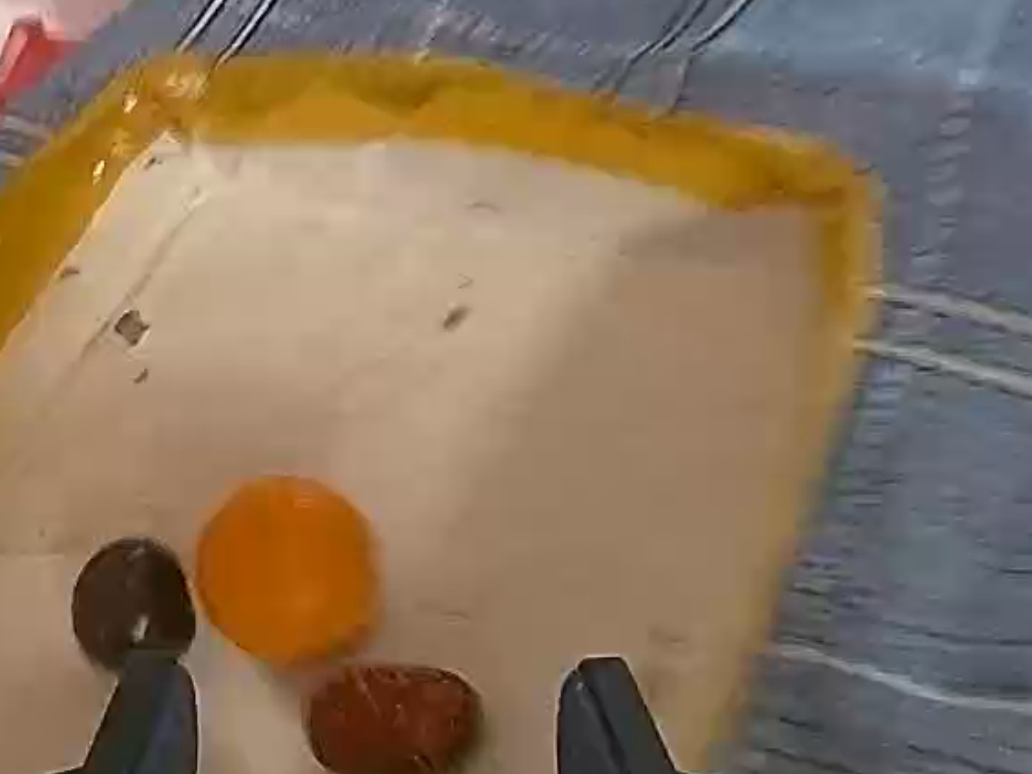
### Work out how far the orange @ x=289, y=555 is from the camera's viewpoint. (in cm) Round it. Answer in a sentence.
It's 20 cm away.

### Would the orange @ x=289, y=555 go between two walls 2.2 cm apart? Answer yes or no.
No

